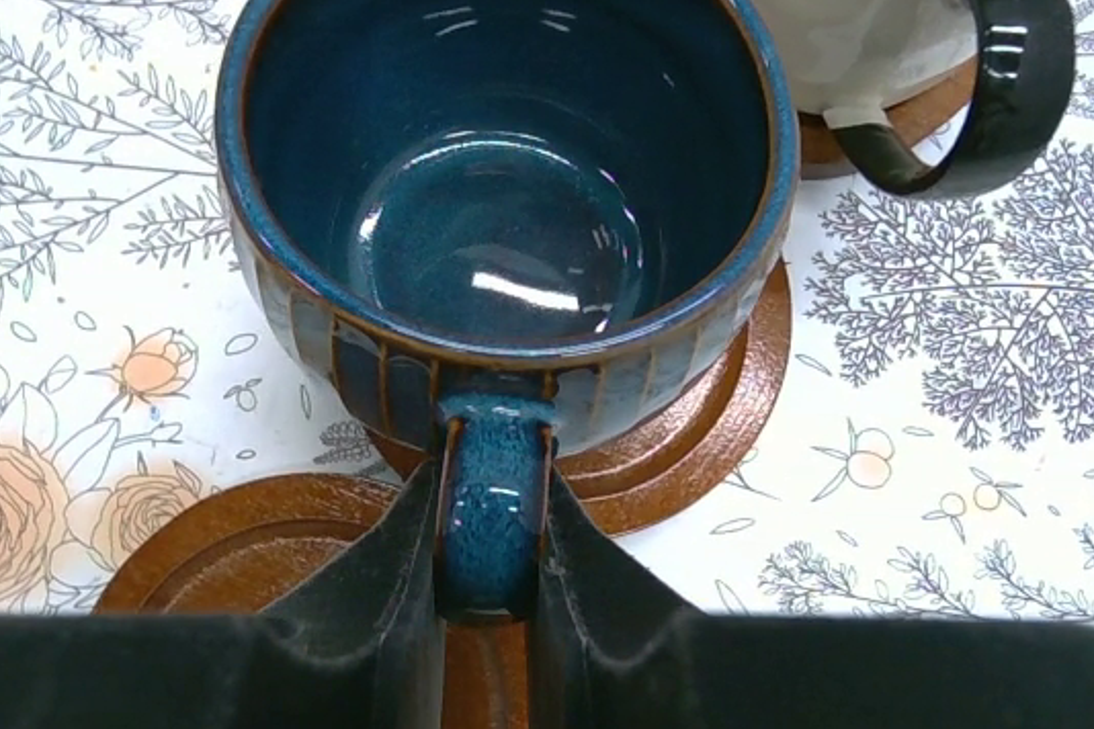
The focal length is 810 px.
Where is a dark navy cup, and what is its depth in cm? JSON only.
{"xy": [507, 121], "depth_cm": 15.3}
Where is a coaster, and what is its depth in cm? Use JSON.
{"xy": [640, 480], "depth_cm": 18.5}
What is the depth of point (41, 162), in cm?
20.4
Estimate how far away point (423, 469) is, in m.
0.14
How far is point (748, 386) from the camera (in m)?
0.19
